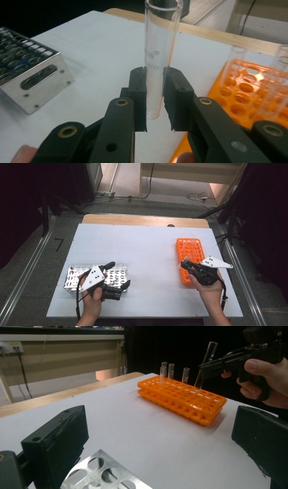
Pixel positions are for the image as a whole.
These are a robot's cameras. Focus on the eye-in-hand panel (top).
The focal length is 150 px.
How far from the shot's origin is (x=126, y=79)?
1.015 ft

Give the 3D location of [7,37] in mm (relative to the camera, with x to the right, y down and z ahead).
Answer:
(-299, -98, 323)

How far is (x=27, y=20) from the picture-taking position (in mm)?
668

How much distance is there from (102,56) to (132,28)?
15.8 cm

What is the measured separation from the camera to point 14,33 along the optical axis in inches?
13.20

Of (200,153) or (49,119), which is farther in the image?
(49,119)

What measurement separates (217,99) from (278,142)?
6.23 inches

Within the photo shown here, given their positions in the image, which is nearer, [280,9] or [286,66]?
[286,66]

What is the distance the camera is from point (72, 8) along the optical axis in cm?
78.8

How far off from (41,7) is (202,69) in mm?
780

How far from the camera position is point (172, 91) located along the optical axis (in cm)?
8.4

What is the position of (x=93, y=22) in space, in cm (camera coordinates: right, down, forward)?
(-18.2, -21.4, 53.0)

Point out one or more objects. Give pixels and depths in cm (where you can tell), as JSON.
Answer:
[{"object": "clear glass test tube", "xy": [160, 51]}, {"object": "metal rack", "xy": [26, 78], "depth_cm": 23.9}]

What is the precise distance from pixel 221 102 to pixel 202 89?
0.078 meters

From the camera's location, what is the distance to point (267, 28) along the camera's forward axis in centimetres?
169.9

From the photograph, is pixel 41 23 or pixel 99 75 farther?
pixel 41 23

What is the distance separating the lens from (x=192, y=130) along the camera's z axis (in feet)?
0.252

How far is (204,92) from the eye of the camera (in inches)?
10.64
